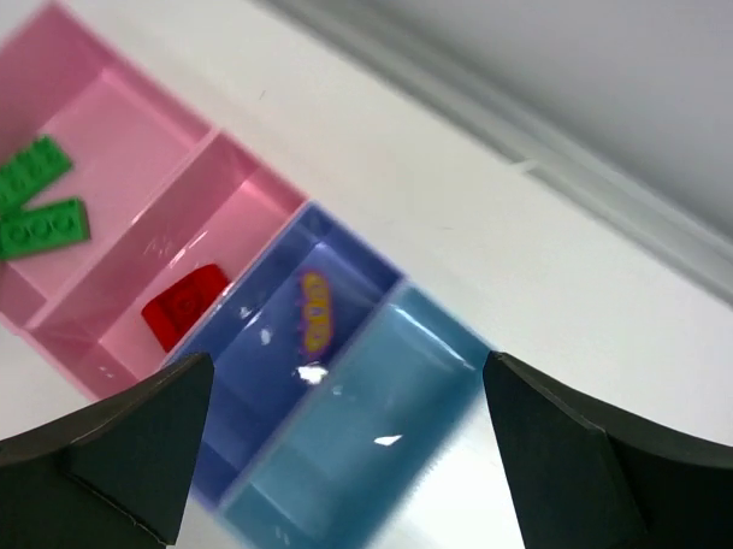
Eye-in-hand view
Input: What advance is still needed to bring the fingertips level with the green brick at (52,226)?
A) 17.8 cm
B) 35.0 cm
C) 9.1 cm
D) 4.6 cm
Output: A)
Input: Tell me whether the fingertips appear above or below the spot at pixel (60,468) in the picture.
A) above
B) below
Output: A)
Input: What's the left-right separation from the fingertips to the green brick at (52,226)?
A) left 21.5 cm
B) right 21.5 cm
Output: A)
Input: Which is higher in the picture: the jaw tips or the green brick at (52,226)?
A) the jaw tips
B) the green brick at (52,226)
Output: B)
